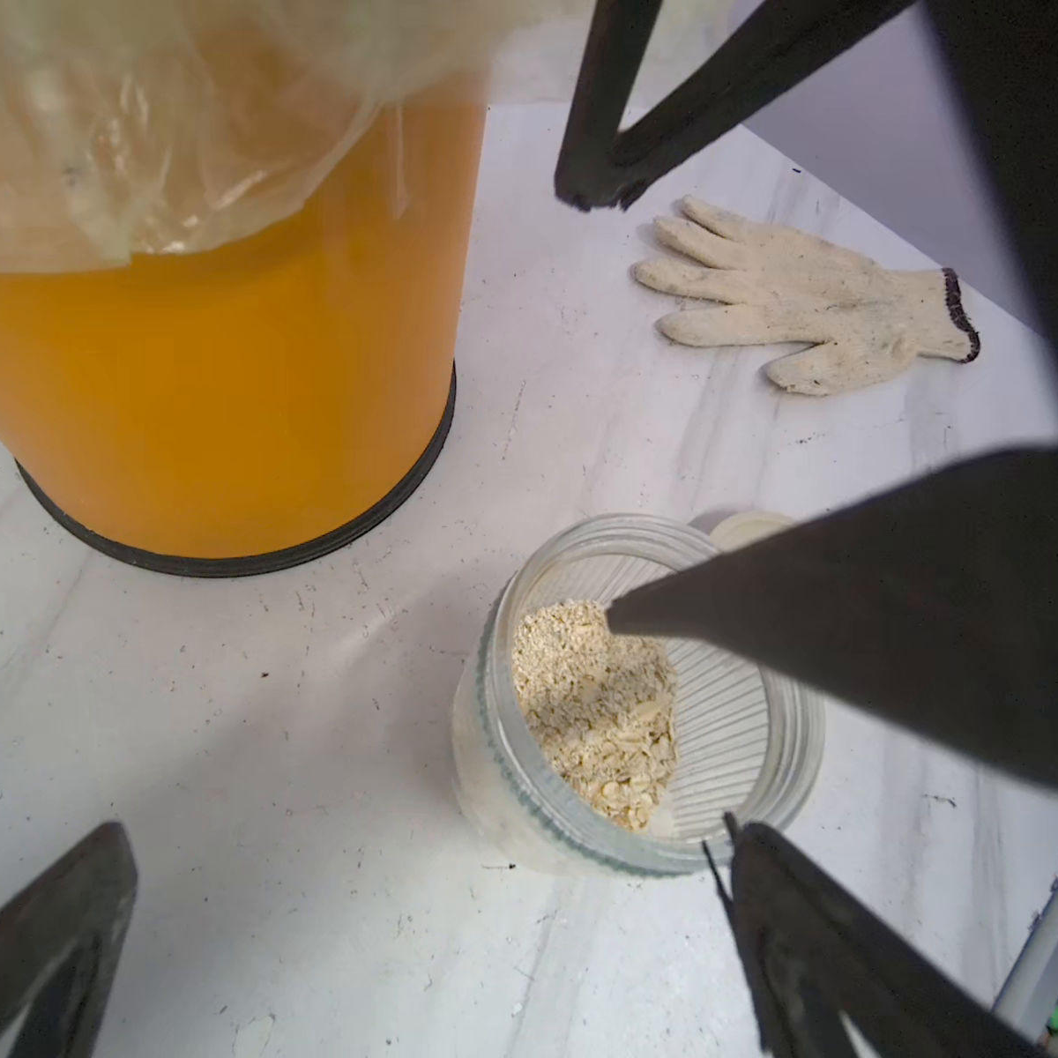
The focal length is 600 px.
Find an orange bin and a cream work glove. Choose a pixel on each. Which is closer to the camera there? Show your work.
Orange bin: pixel (218, 398), depth ≈ 18.1 cm
Cream work glove: pixel (800, 288), depth ≈ 39.6 cm
Depths: 18.1 < 39.6
Closer to the camera: orange bin
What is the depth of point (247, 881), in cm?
22.4
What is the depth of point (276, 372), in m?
0.18
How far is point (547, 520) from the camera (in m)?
0.31
